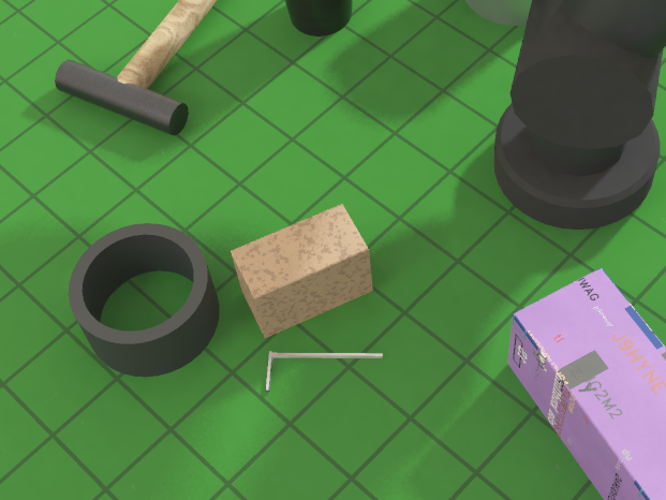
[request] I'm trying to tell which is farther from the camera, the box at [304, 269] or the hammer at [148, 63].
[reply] The hammer.
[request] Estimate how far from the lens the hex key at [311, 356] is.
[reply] 77.6 cm.
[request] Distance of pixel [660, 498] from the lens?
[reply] 63.6 cm.
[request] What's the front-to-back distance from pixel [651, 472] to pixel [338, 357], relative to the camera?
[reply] 13.1 cm.
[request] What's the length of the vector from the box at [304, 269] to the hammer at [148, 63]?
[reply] 25.8 cm.
